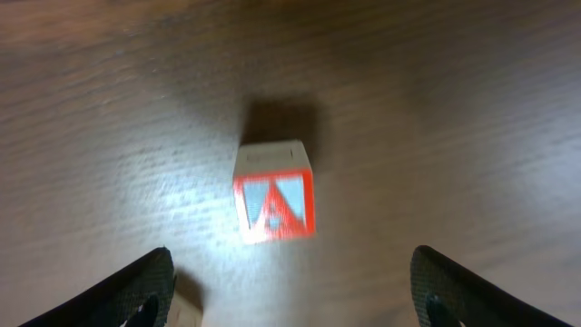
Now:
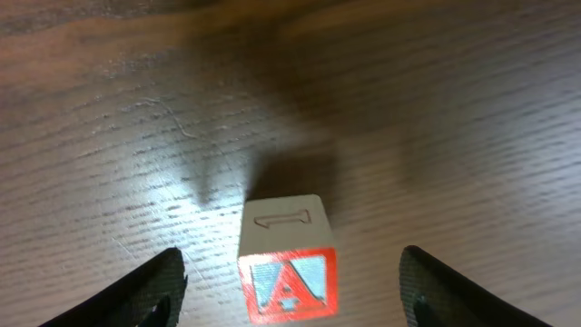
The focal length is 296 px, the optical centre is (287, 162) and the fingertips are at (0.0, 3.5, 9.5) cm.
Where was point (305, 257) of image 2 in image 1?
[287, 178]
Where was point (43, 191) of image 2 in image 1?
[70, 134]
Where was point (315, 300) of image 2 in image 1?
[296, 220]
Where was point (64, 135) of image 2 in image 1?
[91, 85]
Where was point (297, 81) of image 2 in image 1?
[283, 41]
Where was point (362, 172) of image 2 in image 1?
[340, 121]
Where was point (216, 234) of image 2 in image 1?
[214, 178]
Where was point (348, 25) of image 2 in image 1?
out of view
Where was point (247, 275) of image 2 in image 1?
[239, 193]
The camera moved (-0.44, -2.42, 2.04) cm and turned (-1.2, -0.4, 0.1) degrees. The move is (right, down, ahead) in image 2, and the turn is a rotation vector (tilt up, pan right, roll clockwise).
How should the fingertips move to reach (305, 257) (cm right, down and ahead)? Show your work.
In image 1: (287, 178)
Lens distortion: small
With the camera's turn undone = (287, 178) rotated by (1.2, 0.4, -0.1) degrees = (289, 172)
Parallax in y = 172 - 257 = -85 px
Pixels from centre = 172 - 162 = 10 px
Depth = (focal length × move down - pixels from centre × move ahead) / parallax = (296 × (-2.42) - 10 × 2.04) / (-85) = (-716.32 - 20.4) / (-85) = -736.72 / (-85) = 8.7 cm
Right of the camera = (x - centre x) × depth / focal length = (305 - 287) × 8.7 / 296 = 0.5 cm
Down from the camera = (y - centre y) × depth / focal length = (257 - 162) × 8.7 / 296 = 2.8 cm
Offset = (right, down, depth) - fingertips = (0.5, 2.8, 8.7) - (0.0, 3.5, 9.5) = (0.5, -0.7, -0.8) cm
Between the fingers? yes
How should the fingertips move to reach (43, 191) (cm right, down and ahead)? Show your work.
In image 1: (70, 134)
Lens distortion: small
With the camera's turn undone = (70, 134) rotated by (1.2, 0.4, -0.1) degrees = (73, 128)
Parallax in y = 128 - 191 = -63 px
Pixels from centre = 128 - 162 = -34 px
Depth = (focal length × move down - pixels from centre × move ahead) / parallax = (296 × (-2.42) - (-34) × 2.04) / (-63) = (-716.32 - (-69.36)) / (-63) = -646.96 / (-63) = 10.3 cm
Right of the camera = (x - centre x) × depth / focal length = (43 - 287) × 10.3 / 296 = -8.5 cm
Down from the camera = (y - centre y) × depth / focal length = (191 - 162) × 10.3 / 296 = 1.0 cm
Offset = (right, down, depth) - fingertips = (-8.5, 1.0, 10.3) - (0.0, 3.5, 9.5) = (-8.5, -2.5, 0.8) cm
Between the fingers? no
